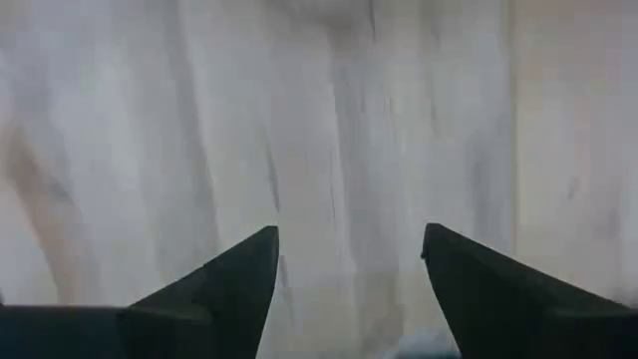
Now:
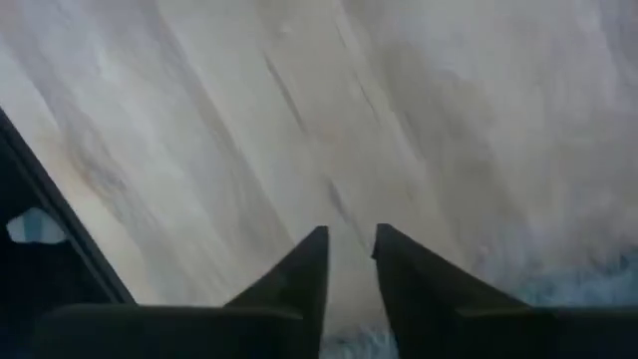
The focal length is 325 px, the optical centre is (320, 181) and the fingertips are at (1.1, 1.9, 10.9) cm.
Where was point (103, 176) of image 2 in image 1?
[42, 181]
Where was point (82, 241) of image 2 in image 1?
out of view
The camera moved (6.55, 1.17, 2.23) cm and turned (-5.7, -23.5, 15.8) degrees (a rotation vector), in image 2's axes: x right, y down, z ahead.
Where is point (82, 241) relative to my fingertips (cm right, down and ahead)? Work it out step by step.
Match in image 1: out of view, so can't triangulate
Depth by eye ≈ 22.8 cm
Right of the camera ≈ -17.0 cm
Down from the camera ≈ 4.3 cm
Offset = (right, down, depth) - fingertips = (-17.0, 4.3, 22.8) - (1.1, 1.9, 10.9) = (-18.1, 2.4, 11.9) cm
Is that point where the fingertips would close? no
